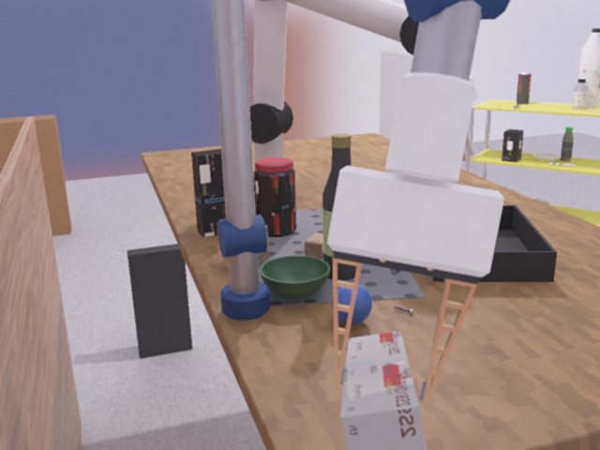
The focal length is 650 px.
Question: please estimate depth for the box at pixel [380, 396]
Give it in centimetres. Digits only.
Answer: 41.0

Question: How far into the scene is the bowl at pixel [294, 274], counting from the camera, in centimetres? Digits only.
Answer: 103.7

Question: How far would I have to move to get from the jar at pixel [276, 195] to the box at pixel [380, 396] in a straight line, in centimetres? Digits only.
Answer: 82.5

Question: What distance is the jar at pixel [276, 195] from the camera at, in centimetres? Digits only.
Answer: 121.3

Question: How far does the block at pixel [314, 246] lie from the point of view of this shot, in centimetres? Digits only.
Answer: 113.3

